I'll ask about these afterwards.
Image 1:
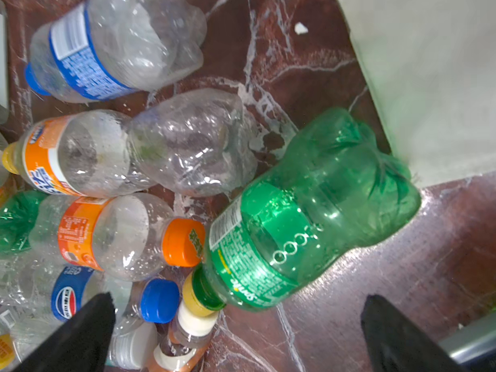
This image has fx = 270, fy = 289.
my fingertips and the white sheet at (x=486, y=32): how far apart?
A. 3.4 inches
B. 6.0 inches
B.
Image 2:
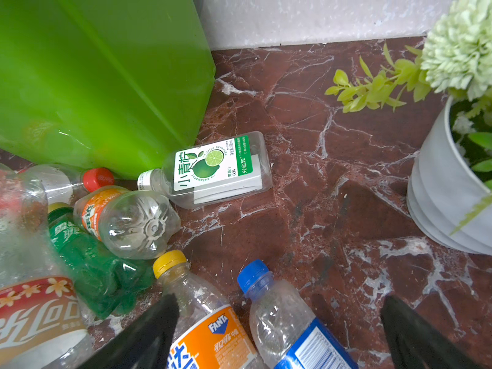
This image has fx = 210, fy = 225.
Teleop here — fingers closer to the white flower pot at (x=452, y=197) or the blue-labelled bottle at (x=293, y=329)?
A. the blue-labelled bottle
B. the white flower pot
A.
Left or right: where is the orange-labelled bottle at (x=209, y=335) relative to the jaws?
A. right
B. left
B.
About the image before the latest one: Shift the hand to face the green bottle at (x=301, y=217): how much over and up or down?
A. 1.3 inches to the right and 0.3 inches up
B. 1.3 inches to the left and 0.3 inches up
A.
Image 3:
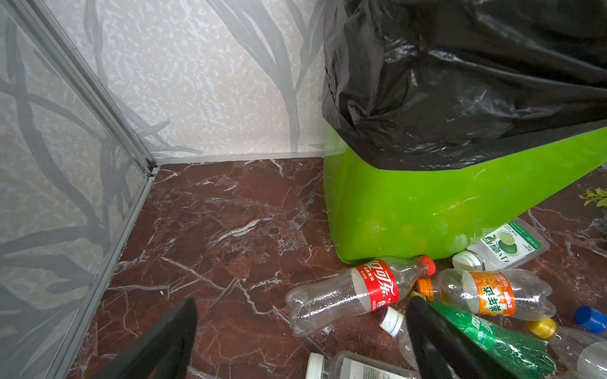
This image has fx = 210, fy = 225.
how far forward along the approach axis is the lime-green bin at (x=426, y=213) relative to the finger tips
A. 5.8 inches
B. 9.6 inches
A.
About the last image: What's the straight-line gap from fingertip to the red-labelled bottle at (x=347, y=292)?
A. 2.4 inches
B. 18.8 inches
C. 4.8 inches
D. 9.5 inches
D.
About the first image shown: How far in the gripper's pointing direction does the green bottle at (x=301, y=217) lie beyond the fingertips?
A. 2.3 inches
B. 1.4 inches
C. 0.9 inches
B.
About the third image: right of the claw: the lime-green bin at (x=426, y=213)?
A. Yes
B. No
A.
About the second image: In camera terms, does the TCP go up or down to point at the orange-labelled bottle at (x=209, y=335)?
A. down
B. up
A.
